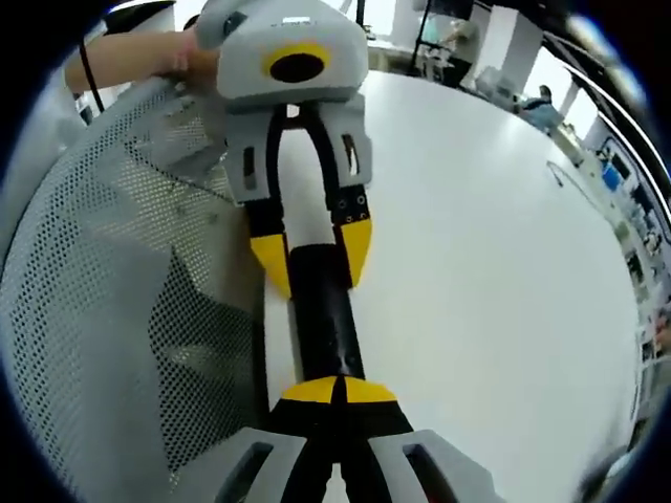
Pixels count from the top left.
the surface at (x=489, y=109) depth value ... 44.0 cm
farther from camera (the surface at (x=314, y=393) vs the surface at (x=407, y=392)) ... The surface at (x=407, y=392)
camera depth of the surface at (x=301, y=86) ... 7.7 cm
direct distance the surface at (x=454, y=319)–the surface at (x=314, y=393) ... 12.3 cm
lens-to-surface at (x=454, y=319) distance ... 15.3 cm
